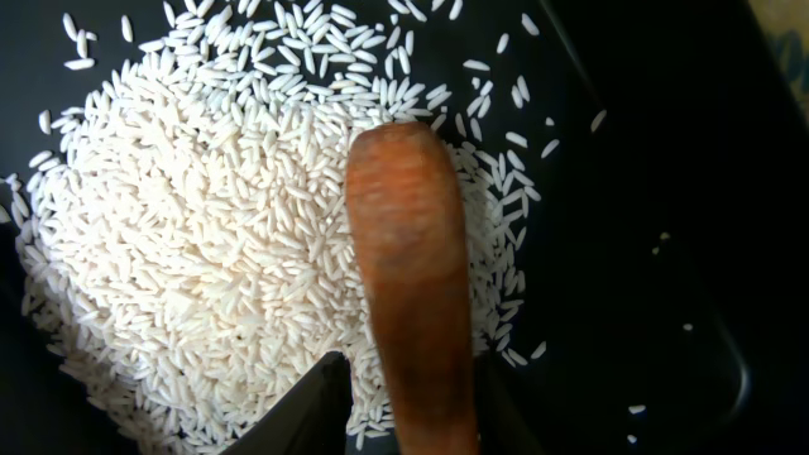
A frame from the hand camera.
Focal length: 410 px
> Please give the three-axis offset from the jaws to the carrot seen at 402,194.
To get to the carrot seen at 402,194: 0.0 cm to the left, 4.2 cm up and 0.7 cm forward.
